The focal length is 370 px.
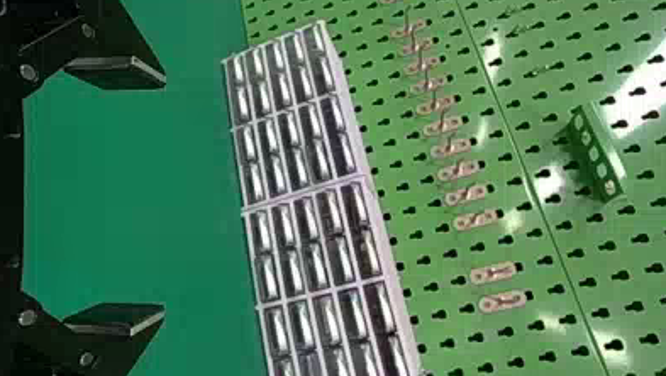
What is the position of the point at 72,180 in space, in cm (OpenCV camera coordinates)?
(-24.1, -0.7, 33.2)

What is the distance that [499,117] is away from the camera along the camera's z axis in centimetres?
71.7

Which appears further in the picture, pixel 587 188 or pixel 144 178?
pixel 587 188

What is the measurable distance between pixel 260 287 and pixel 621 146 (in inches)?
26.49

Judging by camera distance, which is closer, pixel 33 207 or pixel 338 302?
pixel 33 207

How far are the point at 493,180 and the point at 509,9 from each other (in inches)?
14.79

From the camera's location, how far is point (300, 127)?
0.653 metres

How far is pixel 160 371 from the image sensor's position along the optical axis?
0.370m

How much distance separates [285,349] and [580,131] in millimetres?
614

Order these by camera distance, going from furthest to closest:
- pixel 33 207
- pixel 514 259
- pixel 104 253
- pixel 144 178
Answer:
pixel 514 259, pixel 144 178, pixel 104 253, pixel 33 207

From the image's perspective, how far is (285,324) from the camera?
566 millimetres

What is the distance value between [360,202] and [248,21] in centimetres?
65.6

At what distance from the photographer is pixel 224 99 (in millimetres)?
710

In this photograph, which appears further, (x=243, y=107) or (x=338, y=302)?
(x=243, y=107)

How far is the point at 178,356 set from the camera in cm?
40.1

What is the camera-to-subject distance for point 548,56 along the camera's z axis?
0.722m

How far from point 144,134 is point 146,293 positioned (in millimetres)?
195

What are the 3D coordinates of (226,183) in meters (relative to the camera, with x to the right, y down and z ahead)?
(-0.180, -0.007, 0.617)

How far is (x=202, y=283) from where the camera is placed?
0.480m

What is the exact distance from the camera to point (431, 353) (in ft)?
2.098

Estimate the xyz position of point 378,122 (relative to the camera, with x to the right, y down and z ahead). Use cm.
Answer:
(9.7, -13.9, 78.5)

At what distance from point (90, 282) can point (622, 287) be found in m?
0.743

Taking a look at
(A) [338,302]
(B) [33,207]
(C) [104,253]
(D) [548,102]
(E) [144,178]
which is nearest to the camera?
(B) [33,207]
